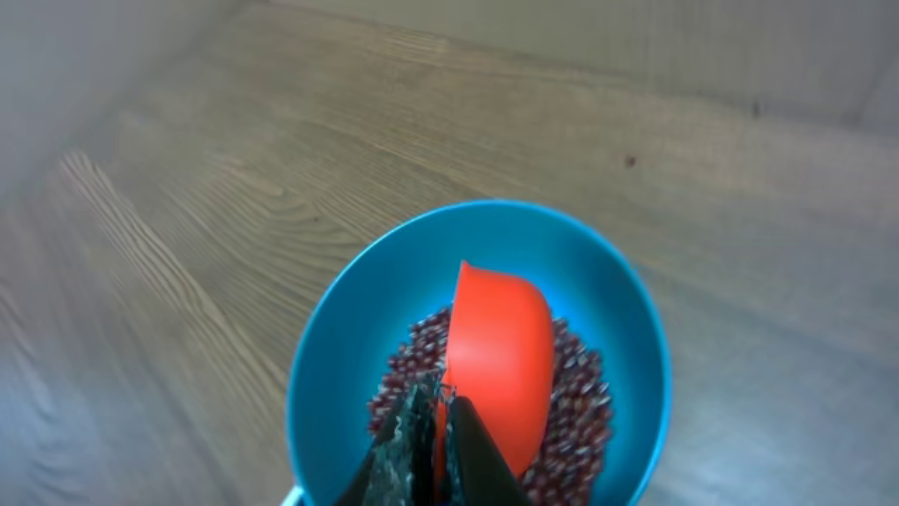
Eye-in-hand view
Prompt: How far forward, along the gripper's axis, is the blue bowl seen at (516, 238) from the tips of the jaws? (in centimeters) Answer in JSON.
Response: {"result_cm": 15.2}

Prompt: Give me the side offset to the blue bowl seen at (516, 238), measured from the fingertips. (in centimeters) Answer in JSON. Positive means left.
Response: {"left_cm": -3.6}

